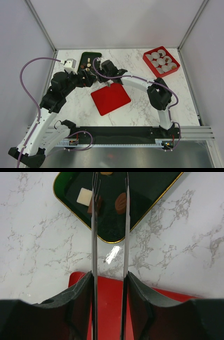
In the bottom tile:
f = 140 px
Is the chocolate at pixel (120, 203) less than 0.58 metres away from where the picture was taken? Yes
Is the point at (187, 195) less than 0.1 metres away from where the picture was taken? No
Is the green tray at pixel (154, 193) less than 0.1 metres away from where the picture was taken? No
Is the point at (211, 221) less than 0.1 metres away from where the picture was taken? No
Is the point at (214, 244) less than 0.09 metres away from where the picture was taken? No
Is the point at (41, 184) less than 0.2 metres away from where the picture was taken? No
